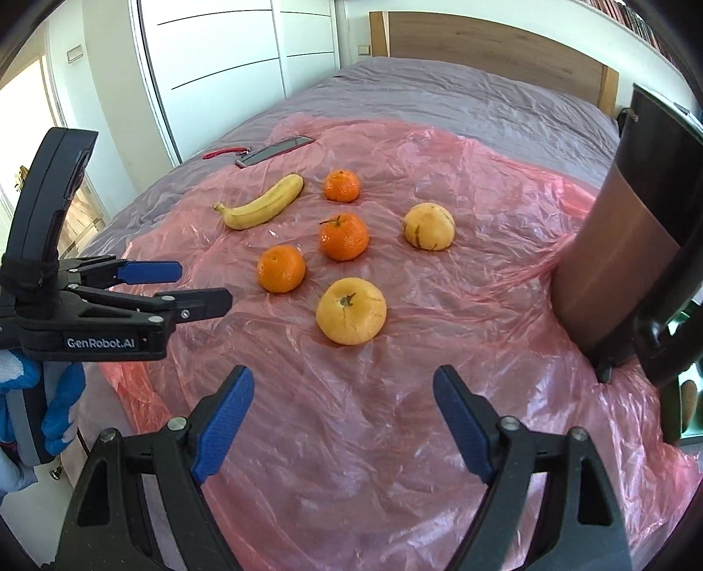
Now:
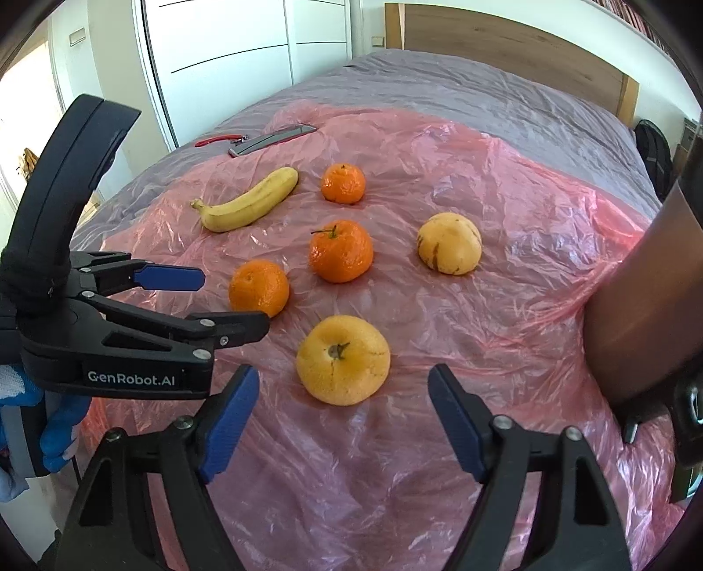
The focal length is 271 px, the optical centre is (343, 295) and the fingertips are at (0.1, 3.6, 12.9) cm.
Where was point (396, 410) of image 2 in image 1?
[393, 346]
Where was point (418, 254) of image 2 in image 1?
[404, 236]
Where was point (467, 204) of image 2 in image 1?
[443, 196]
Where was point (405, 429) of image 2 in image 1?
[402, 359]
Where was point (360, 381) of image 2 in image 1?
[365, 320]
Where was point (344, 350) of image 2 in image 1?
[352, 298]
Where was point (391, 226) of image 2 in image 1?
[382, 217]
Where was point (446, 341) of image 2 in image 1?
[429, 297]
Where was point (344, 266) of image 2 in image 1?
[347, 246]
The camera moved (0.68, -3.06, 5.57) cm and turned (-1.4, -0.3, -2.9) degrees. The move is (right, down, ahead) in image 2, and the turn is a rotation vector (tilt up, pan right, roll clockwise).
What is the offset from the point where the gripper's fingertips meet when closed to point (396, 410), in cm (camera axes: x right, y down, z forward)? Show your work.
In image 1: (393, 346)
Lens distortion: too large to triangulate
Depth by eye ≈ 14.3 cm
Right of the camera ≈ 3.0 cm
Down from the camera ≈ 6.6 cm
From the fingertips = (right, down, depth) - fingertips = (3.0, 6.6, 14.3) - (0.1, 3.6, 12.9) = (2.9, 3.0, 1.4) cm
Between the fingers? no
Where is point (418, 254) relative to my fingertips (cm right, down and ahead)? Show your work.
In image 1: (404, 236)
Lens distortion: small
Without the rotation = (404, 236) rotated by (1.4, 0.3, 2.9) degrees = (409, 232)
Disparity in y = 232 - 254 = -22 px
Pixels from centre = 232 - 295 = -63 px
Depth = (focal length · move down - pixels from centre · move ahead) / disparity = (271 · (-3.06) - (-63) · 5.57) / (-22) = (-829.26 - (-350.91)) / (-22) = -478.35 / (-22) = 21.7 cm
Right of the camera ≈ 6.3 cm
Down from the camera ≈ -3.4 cm
From the fingertips = (right, down, depth) - fingertips = (6.3, -3.4, 21.7) - (0.1, 3.6, 12.9) = (6.2, -7.0, 8.8) cm
Between the fingers? no
